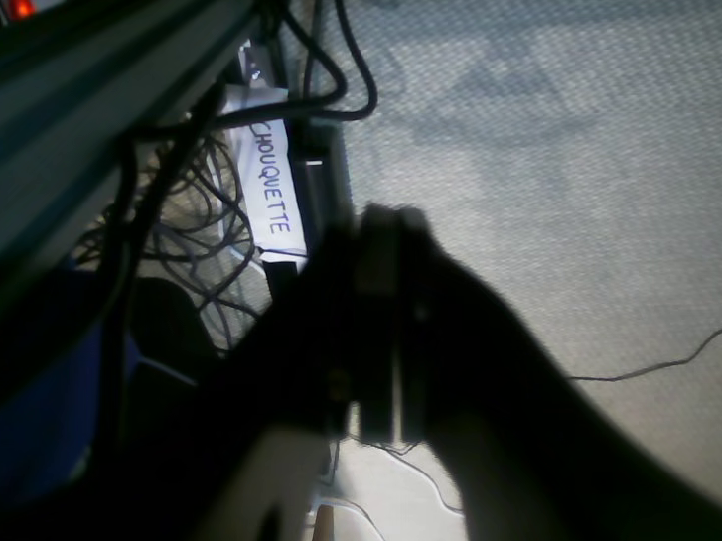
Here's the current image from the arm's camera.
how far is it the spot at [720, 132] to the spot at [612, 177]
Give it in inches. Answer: 4 in.
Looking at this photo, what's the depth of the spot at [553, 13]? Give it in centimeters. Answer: 47 cm.
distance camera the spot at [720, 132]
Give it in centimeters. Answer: 51 cm.
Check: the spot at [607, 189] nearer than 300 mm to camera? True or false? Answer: False.
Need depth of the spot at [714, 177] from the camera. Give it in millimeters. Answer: 540 mm.
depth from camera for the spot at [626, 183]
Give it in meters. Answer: 0.55 m.
